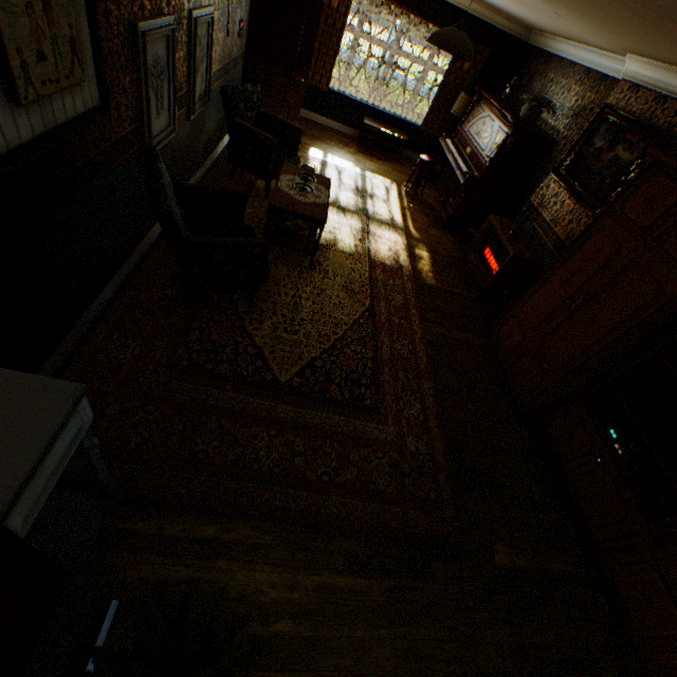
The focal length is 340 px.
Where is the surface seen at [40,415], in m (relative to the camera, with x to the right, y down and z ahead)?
(-1.05, 0.27, 1.20)

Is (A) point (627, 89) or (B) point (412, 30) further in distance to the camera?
(B) point (412, 30)

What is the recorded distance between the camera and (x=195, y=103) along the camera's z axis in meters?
3.96

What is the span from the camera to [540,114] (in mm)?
5797

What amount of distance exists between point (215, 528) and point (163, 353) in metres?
1.53

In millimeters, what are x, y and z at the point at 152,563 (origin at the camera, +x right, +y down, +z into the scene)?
(-1146, 1388, 2090)

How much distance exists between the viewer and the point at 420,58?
7824 millimetres

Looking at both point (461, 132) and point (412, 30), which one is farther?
point (412, 30)

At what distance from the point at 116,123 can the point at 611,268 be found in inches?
179

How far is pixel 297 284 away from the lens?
4.22m

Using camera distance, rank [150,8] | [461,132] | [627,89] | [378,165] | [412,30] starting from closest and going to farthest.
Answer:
[150,8], [627,89], [461,132], [378,165], [412,30]

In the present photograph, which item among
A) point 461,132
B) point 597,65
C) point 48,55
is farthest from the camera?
point 461,132

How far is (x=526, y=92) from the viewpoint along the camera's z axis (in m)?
7.09

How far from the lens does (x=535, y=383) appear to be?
386 centimetres

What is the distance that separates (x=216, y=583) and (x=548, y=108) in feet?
25.3

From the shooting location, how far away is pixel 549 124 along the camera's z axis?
6141 mm

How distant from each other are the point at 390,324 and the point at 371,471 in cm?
196

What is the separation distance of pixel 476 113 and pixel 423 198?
1.96 metres

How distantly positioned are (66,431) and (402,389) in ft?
9.61

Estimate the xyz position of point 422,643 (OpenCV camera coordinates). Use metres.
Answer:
(0.56, 2.05, 2.27)

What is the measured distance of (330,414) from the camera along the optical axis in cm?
316

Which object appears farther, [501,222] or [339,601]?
[501,222]

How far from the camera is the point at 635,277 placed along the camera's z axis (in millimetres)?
3078
